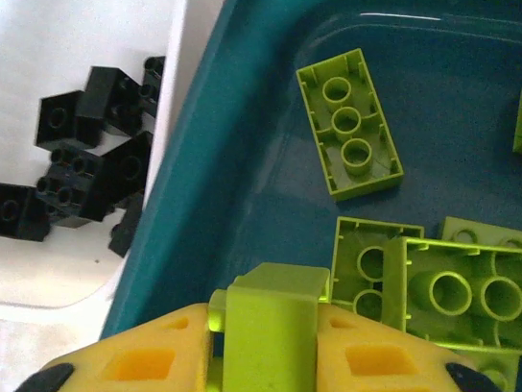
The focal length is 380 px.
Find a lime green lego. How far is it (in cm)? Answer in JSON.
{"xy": [361, 163], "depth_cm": 15.9}
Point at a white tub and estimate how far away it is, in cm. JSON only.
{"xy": [36, 14], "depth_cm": 26.8}
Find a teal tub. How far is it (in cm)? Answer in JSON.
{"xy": [452, 24], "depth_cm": 18.3}
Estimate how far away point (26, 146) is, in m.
0.26
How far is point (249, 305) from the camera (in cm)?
7.4
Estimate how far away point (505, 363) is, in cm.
12.8
